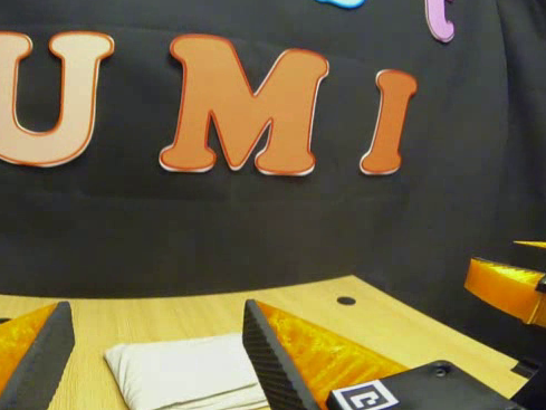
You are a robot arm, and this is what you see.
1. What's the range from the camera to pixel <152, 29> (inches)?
Along the camera's viewing axis, pixel <152, 29> is 23.1 in out.
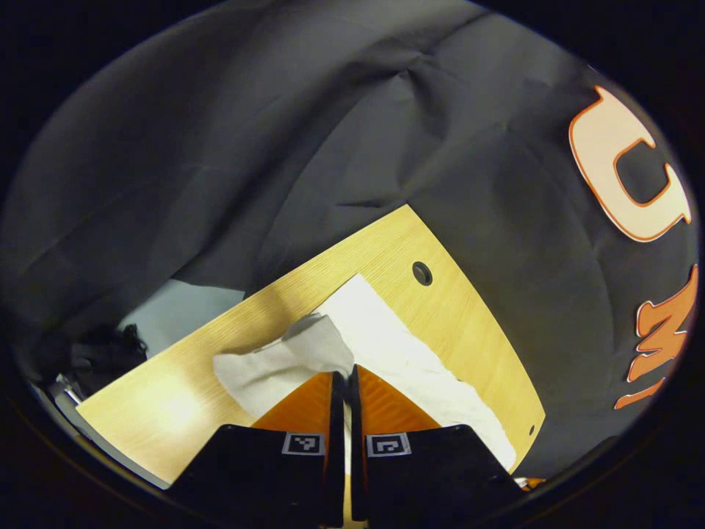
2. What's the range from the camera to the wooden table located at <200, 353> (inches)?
Along the camera's viewing axis, the wooden table located at <200, 353> is 7.1 in out.
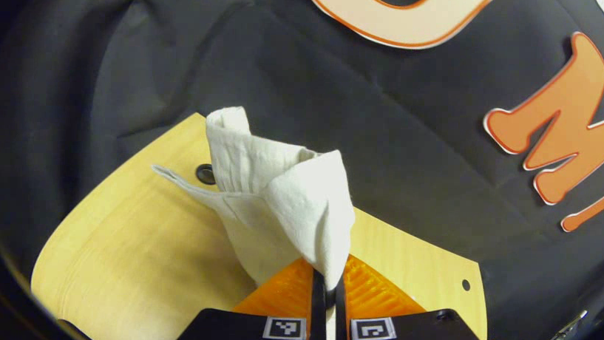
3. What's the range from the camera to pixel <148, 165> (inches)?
Along the camera's viewing axis, pixel <148, 165> is 18.1 in out.
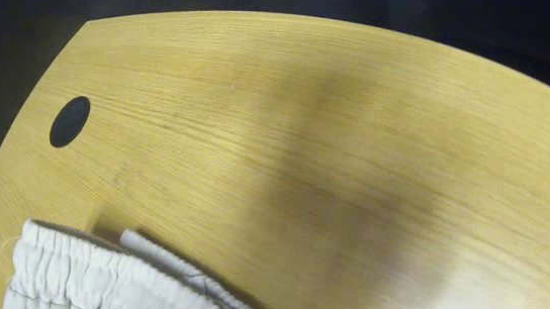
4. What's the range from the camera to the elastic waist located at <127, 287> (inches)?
Along the camera's viewing axis, the elastic waist located at <127, 287> is 5.3 in out.
